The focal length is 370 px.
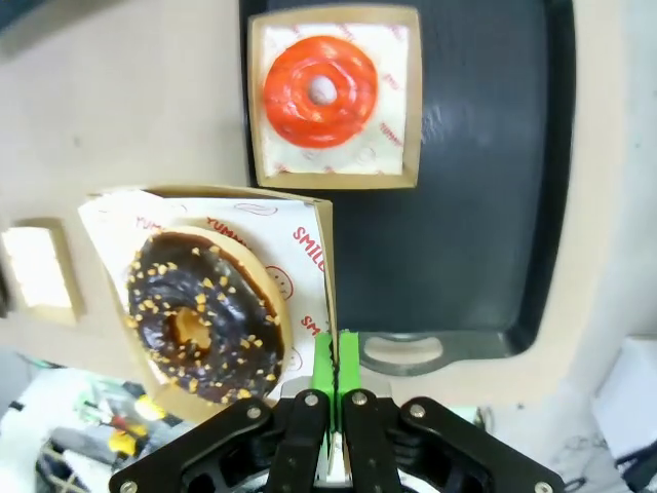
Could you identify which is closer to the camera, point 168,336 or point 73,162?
point 168,336

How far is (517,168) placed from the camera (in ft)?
0.998

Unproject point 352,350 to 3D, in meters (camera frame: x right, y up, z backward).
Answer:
(0.007, -0.033, -0.125)

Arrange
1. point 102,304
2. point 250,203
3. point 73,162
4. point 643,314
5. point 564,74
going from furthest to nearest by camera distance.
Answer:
1. point 643,314
2. point 102,304
3. point 73,162
4. point 564,74
5. point 250,203

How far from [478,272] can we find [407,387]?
167 mm

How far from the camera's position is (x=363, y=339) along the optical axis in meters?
0.392

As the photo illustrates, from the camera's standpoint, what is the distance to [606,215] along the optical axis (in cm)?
31.5

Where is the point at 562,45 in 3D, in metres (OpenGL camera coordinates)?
(0.198, 0.181, -0.243)

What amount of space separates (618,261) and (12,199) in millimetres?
1834

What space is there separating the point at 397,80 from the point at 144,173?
0.263 m

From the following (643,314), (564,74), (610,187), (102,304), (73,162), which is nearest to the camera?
(564,74)

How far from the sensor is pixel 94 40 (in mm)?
287

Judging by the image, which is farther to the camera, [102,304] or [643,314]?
[643,314]

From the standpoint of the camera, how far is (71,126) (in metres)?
0.330

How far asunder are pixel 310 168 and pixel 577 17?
11.58 inches

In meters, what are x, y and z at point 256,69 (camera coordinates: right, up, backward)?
(-0.061, 0.145, -0.263)

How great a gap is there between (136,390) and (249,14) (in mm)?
739

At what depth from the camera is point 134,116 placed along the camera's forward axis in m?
0.321

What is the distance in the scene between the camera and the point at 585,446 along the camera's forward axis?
1694mm

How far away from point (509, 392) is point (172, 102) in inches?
19.91

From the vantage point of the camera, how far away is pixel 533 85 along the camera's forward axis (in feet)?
0.894

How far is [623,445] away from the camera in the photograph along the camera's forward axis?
1195 mm

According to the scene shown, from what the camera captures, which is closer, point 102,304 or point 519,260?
point 519,260
